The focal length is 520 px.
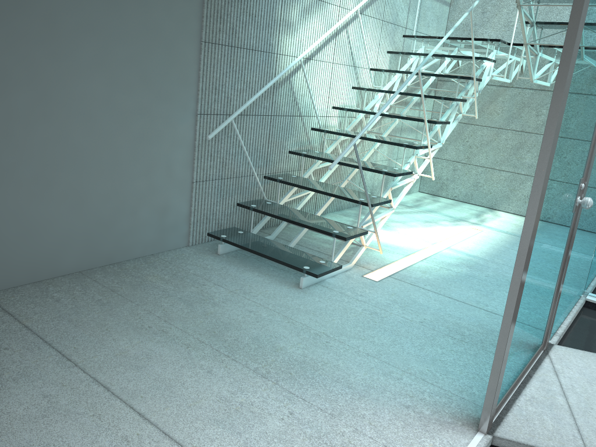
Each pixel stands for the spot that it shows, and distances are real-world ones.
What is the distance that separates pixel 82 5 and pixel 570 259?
2489mm

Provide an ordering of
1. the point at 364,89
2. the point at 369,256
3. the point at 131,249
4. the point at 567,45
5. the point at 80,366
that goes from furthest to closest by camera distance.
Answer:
1. the point at 364,89
2. the point at 369,256
3. the point at 131,249
4. the point at 80,366
5. the point at 567,45

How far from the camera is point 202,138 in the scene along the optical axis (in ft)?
10.0

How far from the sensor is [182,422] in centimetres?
160

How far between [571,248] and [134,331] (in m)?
1.90

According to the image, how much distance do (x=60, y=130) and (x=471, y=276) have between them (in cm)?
246

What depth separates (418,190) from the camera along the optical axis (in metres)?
5.71

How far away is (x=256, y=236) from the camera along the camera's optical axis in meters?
3.15

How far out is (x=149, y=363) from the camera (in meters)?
1.90

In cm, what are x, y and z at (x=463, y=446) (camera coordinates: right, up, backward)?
(53, -77, -164)

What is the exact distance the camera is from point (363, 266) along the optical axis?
317 cm

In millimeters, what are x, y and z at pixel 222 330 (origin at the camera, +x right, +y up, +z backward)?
(-323, -533, -2194)

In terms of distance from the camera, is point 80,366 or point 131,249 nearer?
point 80,366

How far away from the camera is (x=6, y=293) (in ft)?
7.59

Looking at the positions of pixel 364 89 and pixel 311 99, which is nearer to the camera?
pixel 311 99

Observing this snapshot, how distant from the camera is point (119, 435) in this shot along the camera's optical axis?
4.98 ft

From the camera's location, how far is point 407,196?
5410mm

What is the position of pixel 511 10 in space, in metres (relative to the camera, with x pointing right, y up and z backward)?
(2.03, 1.86, -4.91)

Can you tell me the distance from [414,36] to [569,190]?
9.20 ft

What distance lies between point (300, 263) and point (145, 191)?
935mm

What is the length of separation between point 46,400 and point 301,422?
0.81m

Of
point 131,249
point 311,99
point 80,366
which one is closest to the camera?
point 80,366

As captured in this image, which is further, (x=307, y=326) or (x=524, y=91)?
(x=524, y=91)
